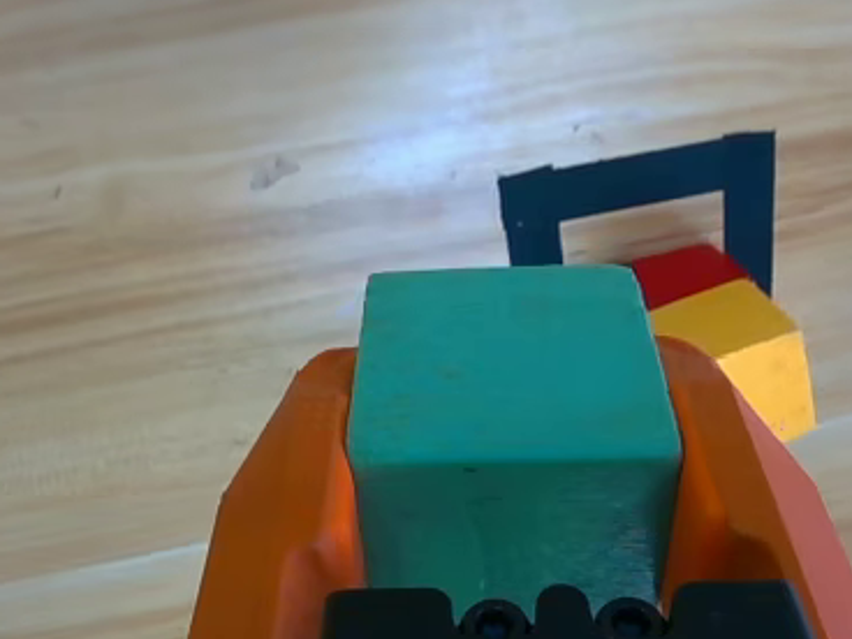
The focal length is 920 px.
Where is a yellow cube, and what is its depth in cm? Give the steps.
Pixel: (732, 320)
Opposite edges: (691, 296), (811, 398)
Size in the image = √((811 - 691)² + (398 - 296)²) = 157 px
True size ≈ 4.9 cm
Depth = focal length · true size / size in the image = 920 · 4.9 / 157 = 28.7 cm
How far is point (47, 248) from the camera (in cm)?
31.2
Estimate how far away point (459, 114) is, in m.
0.312
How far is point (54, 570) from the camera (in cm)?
36.5
